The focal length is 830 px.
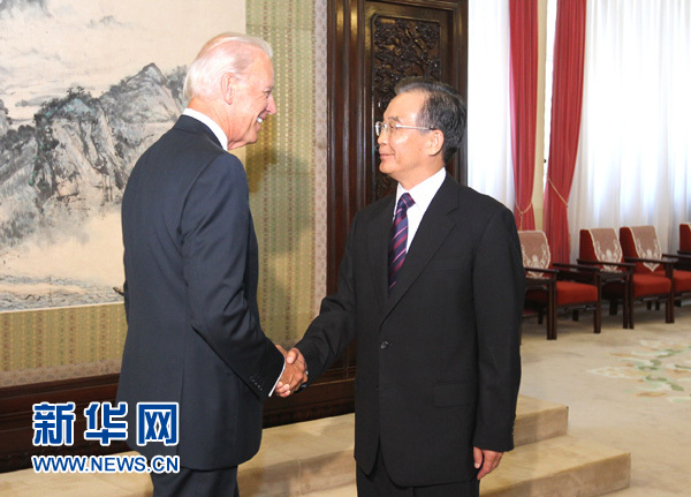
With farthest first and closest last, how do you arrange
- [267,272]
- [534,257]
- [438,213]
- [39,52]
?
1. [534,257]
2. [267,272]
3. [39,52]
4. [438,213]

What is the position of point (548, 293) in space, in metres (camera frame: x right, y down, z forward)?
(1.91, 0.42, 7.79)

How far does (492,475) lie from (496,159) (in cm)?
520

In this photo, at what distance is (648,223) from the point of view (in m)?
10.2

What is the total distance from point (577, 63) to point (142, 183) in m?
7.98

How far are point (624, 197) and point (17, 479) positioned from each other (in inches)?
321

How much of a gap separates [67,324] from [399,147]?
2092 mm

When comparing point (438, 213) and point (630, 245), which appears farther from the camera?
point (630, 245)

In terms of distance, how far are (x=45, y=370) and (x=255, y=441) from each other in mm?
2009

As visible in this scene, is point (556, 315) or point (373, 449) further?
point (556, 315)

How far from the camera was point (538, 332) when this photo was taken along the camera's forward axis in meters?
8.23

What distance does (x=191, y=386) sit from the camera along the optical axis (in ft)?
6.34

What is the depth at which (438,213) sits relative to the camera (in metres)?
2.29

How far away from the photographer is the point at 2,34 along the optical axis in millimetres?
3529

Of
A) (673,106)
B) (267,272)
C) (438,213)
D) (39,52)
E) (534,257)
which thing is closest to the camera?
(438,213)

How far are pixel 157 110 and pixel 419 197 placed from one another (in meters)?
1.95

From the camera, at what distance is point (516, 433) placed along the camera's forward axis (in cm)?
433

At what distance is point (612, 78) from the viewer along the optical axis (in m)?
9.57

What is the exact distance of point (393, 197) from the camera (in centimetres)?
250

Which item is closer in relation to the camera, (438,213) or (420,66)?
(438,213)

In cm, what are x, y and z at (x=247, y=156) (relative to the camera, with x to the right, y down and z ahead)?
(-50, -46, 418)

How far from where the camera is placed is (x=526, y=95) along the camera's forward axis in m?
8.71

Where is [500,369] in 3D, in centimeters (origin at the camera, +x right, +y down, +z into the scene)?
(42, 32, 223)
